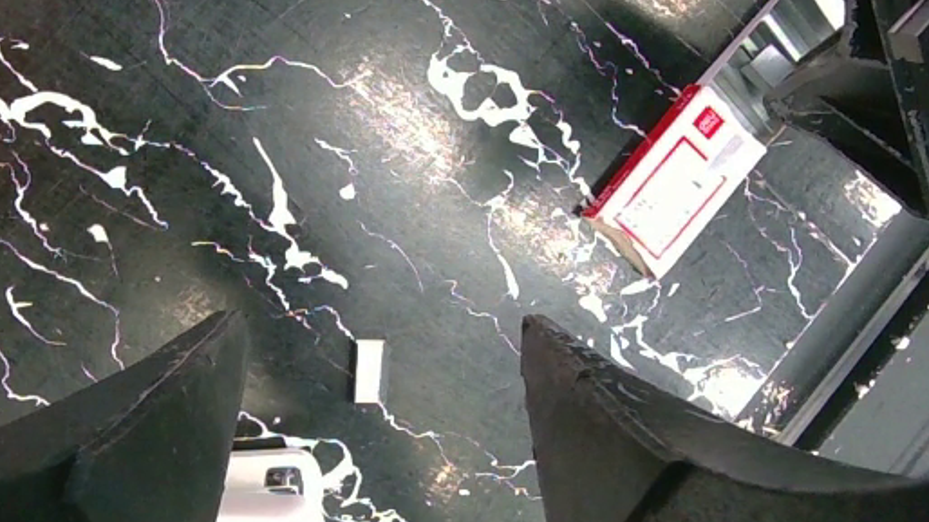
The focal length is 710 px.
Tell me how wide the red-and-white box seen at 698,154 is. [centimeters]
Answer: The red-and-white box seen at 698,154: about 4.1 cm.
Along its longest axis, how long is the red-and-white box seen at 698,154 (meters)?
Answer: It's about 0.070 m long.
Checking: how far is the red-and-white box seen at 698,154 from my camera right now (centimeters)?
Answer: It's 27.2 cm away.
